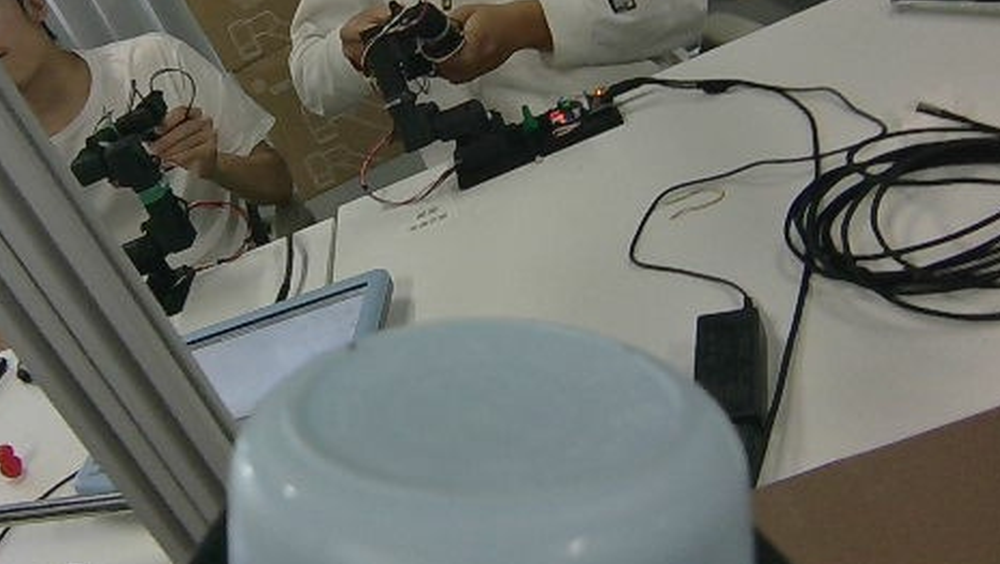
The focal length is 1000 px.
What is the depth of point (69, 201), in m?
0.439
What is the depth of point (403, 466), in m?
0.110
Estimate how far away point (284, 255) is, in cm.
118.9
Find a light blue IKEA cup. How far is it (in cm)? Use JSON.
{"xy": [495, 500], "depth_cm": 10.3}
